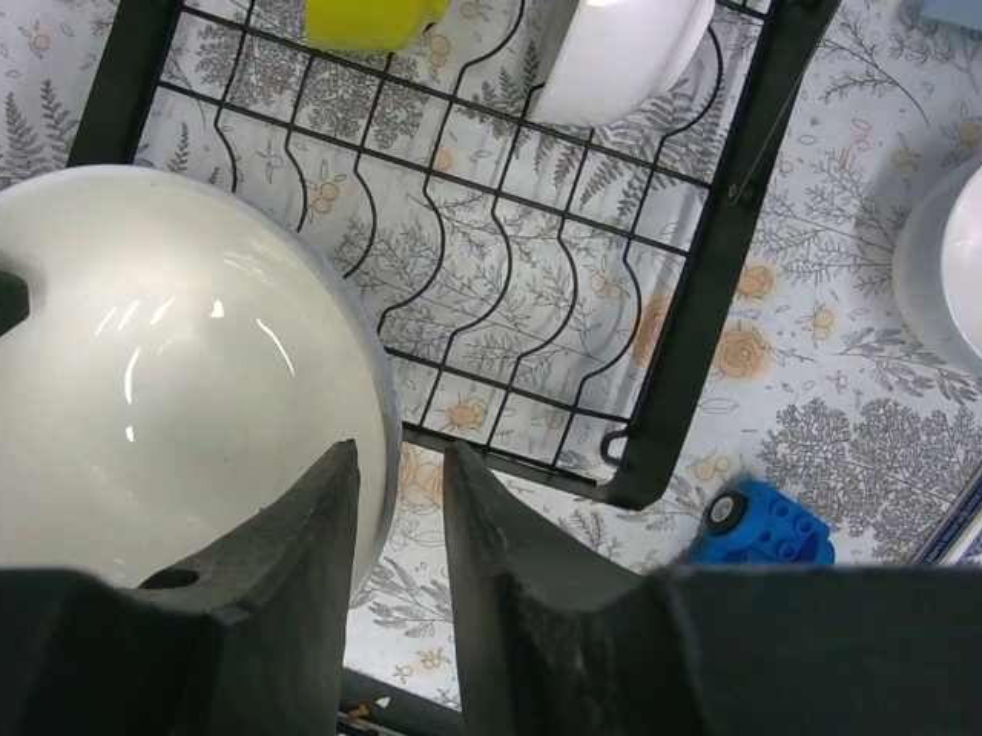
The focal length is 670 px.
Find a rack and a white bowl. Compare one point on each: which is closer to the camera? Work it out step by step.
Rack: at (642, 413), depth ≈ 33.5 cm
White bowl: at (144, 413), depth ≈ 18.8 cm
Comparison: 18.8 < 33.5
Closer to the camera: white bowl
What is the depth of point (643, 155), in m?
0.353
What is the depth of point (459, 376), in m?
0.354
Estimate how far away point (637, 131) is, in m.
0.352
